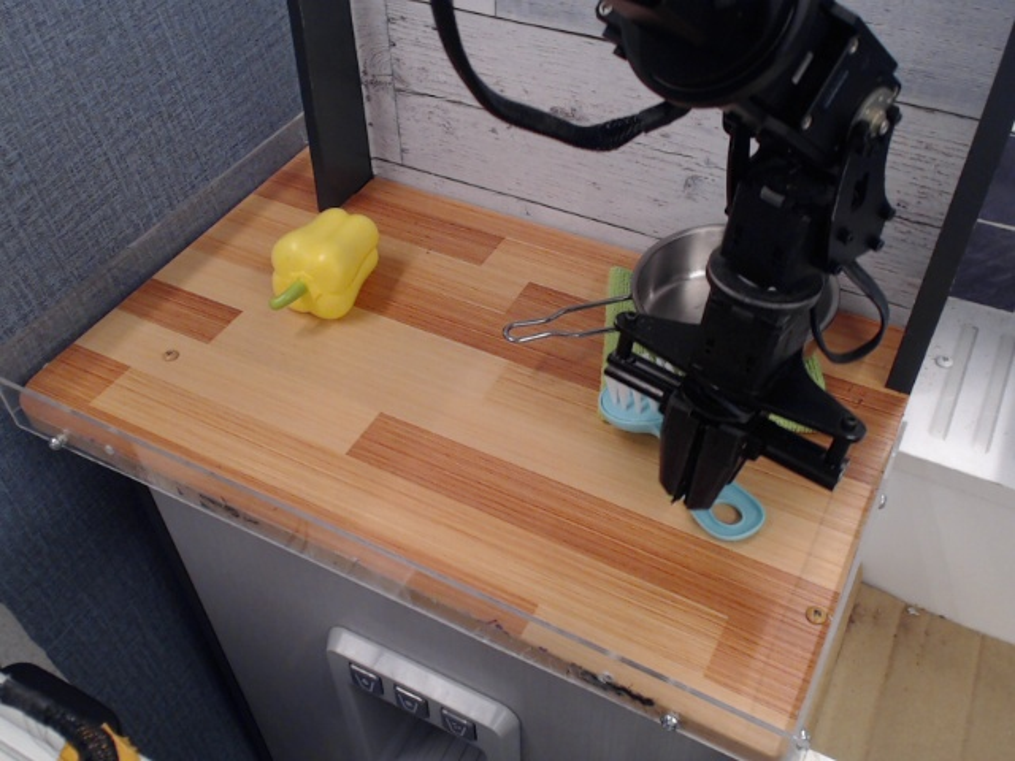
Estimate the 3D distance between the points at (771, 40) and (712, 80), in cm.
1.6
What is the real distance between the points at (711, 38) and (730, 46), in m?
0.008
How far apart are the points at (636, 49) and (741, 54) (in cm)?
2.8
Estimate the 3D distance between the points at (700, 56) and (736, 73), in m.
0.014
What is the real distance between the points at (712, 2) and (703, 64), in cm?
1.6
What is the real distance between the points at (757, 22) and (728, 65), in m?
0.011
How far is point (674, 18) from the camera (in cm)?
20.7
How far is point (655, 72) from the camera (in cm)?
23.6
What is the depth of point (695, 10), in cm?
21.0
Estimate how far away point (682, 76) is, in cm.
23.2
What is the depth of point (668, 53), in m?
0.235
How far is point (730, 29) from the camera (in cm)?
22.3
